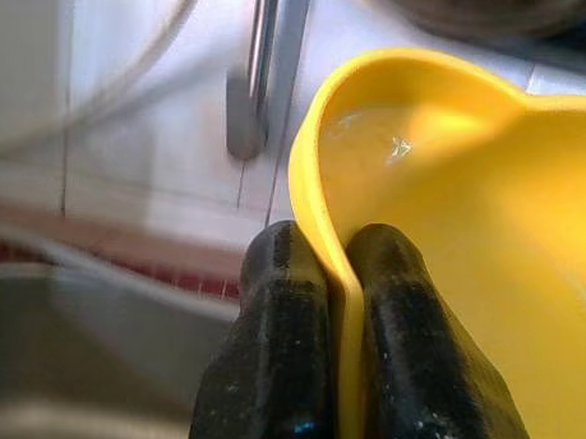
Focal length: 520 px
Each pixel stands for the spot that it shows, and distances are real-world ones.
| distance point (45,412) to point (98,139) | 23.1 cm. |
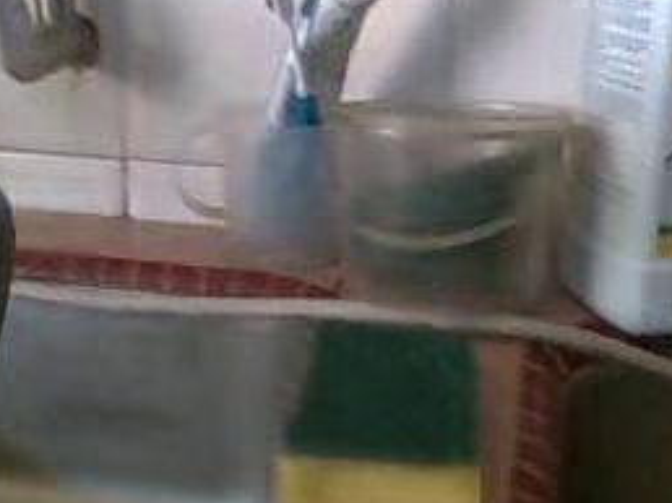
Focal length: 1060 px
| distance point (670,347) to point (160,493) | 27.8 cm. |
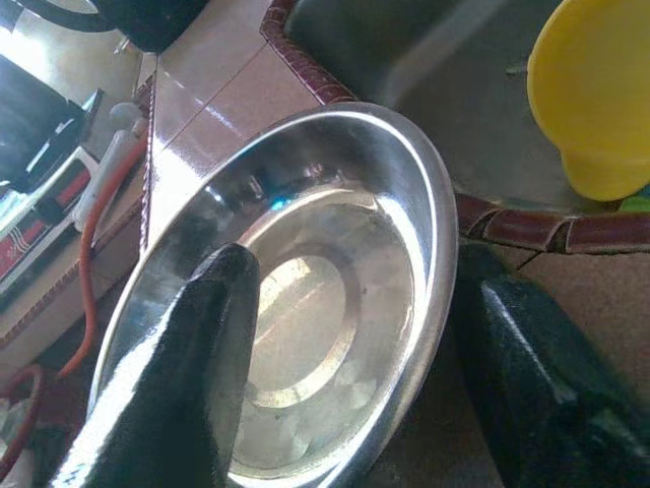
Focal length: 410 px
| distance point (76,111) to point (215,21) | 52.1 cm. |
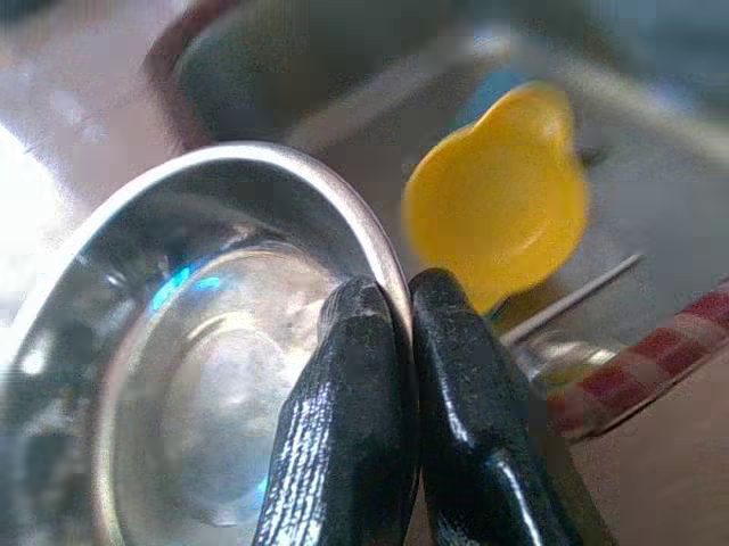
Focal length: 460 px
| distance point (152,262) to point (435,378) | 13.0 cm. |
